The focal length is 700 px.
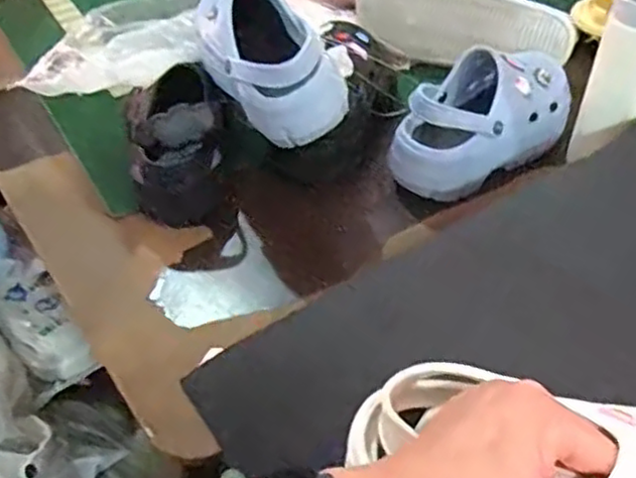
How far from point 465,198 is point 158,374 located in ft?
1.210

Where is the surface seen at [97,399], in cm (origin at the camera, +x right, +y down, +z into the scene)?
(-27.7, 20.1, 88.1)

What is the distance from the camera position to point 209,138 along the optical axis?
2.348 ft

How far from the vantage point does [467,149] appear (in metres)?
0.749

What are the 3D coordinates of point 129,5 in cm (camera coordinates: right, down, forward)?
(-22.6, -28.0, 84.1)

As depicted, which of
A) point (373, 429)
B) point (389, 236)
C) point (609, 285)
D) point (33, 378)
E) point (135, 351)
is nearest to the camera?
point (373, 429)

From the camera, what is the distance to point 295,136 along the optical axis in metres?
0.683

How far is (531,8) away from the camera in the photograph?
3.045 feet

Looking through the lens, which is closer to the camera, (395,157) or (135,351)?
(135,351)

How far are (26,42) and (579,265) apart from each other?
0.936 meters

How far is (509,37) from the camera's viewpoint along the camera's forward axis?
94.2 centimetres

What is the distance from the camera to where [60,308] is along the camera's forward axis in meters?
0.886

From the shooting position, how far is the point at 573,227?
0.566 m

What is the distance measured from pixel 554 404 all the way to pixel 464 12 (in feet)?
2.409

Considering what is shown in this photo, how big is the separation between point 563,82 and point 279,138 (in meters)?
0.370

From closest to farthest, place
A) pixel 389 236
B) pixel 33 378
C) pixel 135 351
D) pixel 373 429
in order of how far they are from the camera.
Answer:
1. pixel 373 429
2. pixel 135 351
3. pixel 389 236
4. pixel 33 378

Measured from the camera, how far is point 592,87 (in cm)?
74.3

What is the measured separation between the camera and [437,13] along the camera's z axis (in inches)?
37.07

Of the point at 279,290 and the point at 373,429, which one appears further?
the point at 279,290

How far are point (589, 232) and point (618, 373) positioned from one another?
0.382ft

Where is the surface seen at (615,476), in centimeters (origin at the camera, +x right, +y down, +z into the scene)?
(13.9, 11.1, 33.1)

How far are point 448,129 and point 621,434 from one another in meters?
0.466

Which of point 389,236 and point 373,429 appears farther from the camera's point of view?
point 389,236
